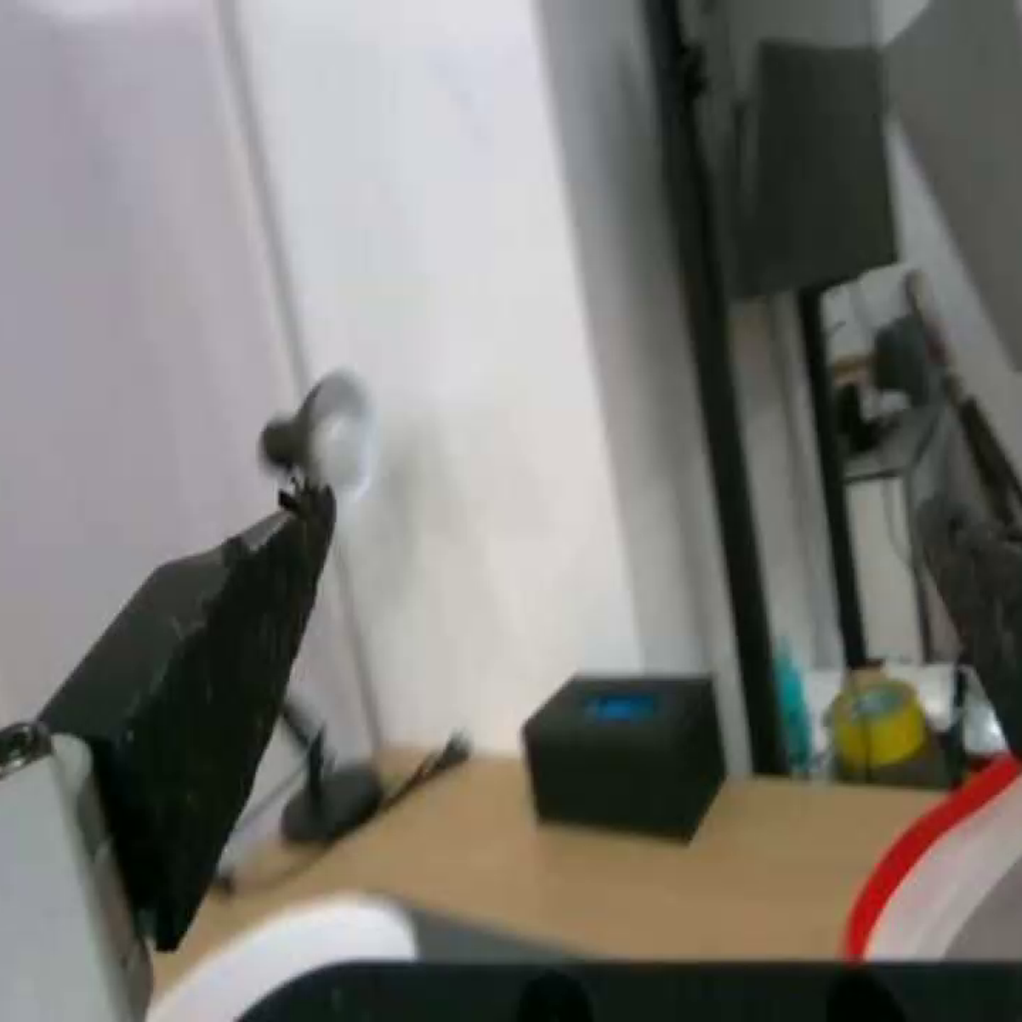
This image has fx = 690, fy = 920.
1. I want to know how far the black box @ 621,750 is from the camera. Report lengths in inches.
29.2in
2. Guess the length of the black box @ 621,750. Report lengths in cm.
22.8cm
